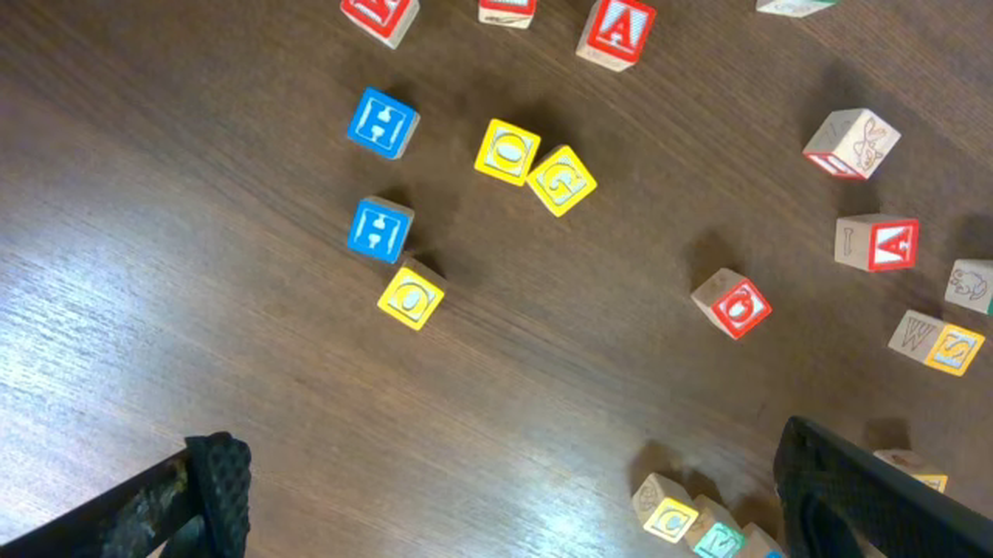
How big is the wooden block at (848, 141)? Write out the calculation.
Real size: about 4.0 cm
Edge pixels: (824, 123), (879, 164)
Apparent size = sqrt((879 - 824)^2 + (164 - 123)^2) = 69 px
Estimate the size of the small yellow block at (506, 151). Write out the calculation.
Real size: about 3.0 cm
Edge pixels: (483, 143), (533, 162)
Apparent size = sqrt((533 - 483)^2 + (162 - 143)^2) = 53 px
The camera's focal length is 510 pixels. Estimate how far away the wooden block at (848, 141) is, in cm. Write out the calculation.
Distance from the camera = focal length * real size / apparent size = 510 * 4.0 / 69 = 29.6 cm
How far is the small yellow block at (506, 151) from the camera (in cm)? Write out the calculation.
Distance from the camera = focal length * real size / apparent size = 510 * 3.0 / 53 = 28.9 cm
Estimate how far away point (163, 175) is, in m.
0.31
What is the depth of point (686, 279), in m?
0.34
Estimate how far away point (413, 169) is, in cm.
31.8
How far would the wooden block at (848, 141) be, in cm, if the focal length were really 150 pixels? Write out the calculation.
Distance from the camera = focal length * real size / apparent size = 150 * 4.0 / 69 = 8.7 cm
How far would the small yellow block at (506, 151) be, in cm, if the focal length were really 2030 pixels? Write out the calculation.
Distance from the camera = focal length * real size / apparent size = 2030 * 3.0 / 53 = 114.9 cm
